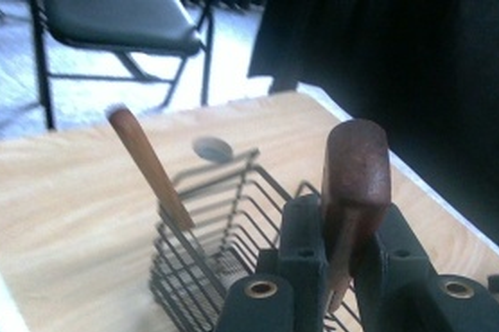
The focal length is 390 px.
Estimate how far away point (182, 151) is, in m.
0.46
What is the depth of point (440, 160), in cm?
134.2
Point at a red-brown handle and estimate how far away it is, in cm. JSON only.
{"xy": [356, 191], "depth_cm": 7.7}
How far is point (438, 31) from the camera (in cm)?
126.3
